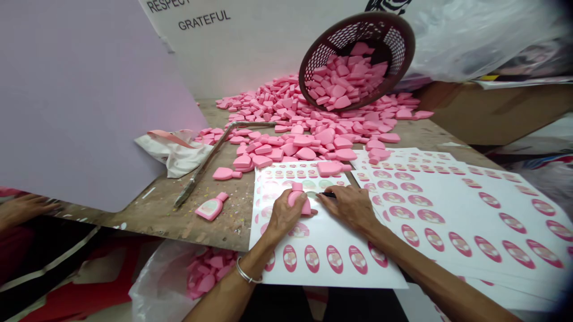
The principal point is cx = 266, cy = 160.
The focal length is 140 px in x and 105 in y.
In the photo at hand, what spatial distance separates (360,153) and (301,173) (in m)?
0.261

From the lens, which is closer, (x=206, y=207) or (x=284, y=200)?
(x=284, y=200)

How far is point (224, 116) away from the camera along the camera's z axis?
0.889 metres

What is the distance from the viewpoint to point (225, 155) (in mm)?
566

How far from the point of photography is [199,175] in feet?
1.508

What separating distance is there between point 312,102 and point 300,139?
1.004 feet

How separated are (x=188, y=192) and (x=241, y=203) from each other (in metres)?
0.175

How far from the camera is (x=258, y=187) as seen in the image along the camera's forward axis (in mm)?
396

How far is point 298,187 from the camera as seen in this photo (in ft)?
1.085

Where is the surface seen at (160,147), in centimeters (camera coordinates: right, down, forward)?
(-32.7, -5.2, 42.9)

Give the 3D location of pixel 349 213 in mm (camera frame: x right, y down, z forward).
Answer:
(163, 141, 274)

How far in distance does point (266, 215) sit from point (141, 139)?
1.482 feet

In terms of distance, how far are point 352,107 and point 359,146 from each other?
0.229 meters

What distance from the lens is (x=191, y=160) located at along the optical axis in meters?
0.517

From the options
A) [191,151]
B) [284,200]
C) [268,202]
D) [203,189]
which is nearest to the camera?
[284,200]

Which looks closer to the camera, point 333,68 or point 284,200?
point 284,200

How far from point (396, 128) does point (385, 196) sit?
0.467m

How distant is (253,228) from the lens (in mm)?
313

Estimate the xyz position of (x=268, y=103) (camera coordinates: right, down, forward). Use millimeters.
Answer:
(12, -434, 799)

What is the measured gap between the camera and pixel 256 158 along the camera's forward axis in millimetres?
450

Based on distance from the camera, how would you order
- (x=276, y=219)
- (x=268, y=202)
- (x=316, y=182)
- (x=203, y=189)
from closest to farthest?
(x=276, y=219)
(x=268, y=202)
(x=316, y=182)
(x=203, y=189)

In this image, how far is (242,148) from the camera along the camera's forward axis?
1.810 ft

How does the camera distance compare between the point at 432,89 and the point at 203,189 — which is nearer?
the point at 203,189
